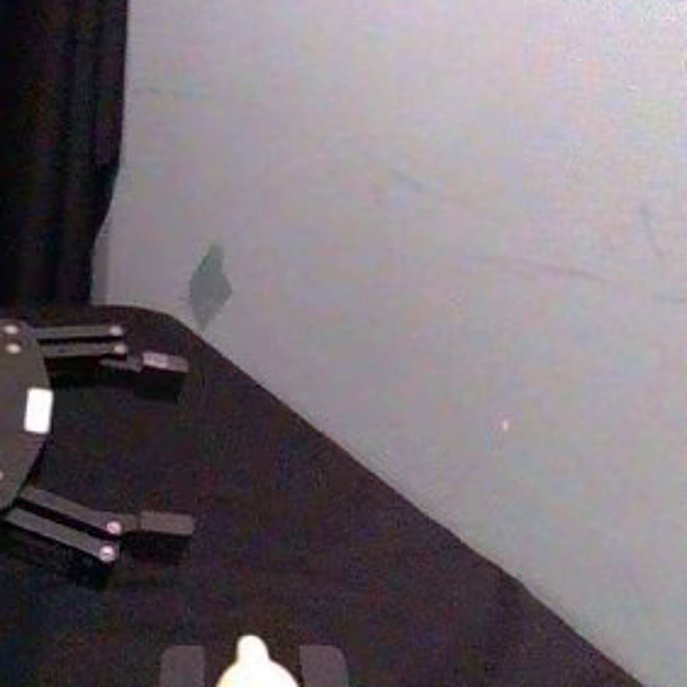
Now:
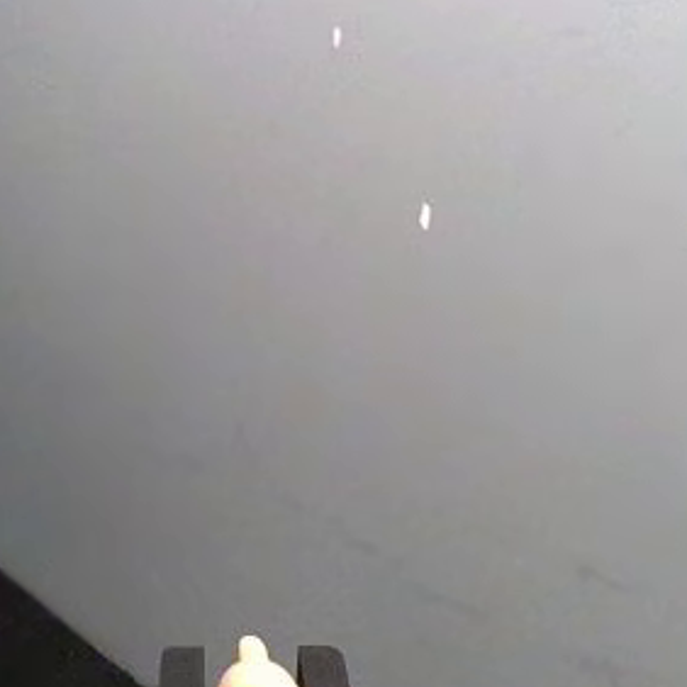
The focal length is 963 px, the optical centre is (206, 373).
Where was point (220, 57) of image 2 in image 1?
out of view
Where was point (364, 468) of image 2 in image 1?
out of view
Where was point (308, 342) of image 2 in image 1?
out of view
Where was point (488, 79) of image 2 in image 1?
out of view
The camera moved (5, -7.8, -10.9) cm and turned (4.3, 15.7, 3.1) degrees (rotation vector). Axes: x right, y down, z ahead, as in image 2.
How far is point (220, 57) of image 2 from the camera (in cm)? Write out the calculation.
Match in image 1: out of view, so can't triangulate
Depth ≈ 58.3 cm
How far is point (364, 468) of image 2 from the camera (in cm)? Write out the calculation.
Match in image 1: out of view, so can't triangulate
Depth ≈ 52.8 cm
